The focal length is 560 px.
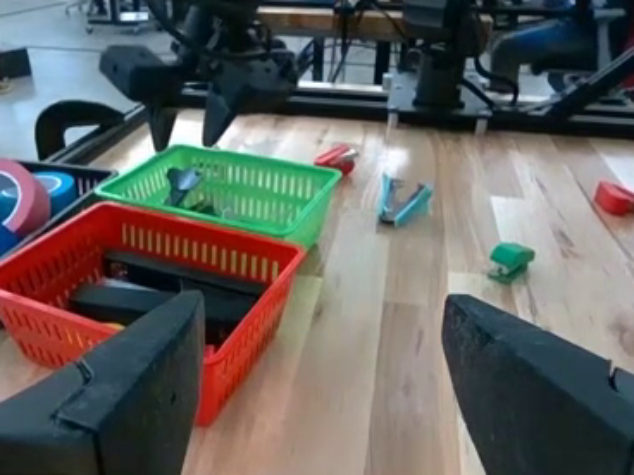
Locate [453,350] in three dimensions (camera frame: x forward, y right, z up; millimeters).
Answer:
(104, 25, -21)

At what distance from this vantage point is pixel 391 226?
1.536 feet

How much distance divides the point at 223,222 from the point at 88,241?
92mm

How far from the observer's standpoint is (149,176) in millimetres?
444

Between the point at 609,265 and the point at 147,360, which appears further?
the point at 609,265

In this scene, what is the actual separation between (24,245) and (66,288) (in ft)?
0.123

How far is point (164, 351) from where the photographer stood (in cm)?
7.9

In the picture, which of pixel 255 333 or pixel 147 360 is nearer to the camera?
pixel 147 360

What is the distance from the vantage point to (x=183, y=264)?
364 mm

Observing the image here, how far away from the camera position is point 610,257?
1.428 feet

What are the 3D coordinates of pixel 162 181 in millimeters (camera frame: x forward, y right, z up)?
(462, -131, 47)

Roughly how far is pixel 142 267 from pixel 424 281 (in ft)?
0.634

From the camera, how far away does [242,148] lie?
614 millimetres

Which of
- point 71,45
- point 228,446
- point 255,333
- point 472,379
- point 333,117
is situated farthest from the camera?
point 71,45

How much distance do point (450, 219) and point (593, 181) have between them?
0.590 ft

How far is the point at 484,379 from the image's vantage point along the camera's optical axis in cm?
9.2

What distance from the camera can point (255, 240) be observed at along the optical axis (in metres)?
0.341
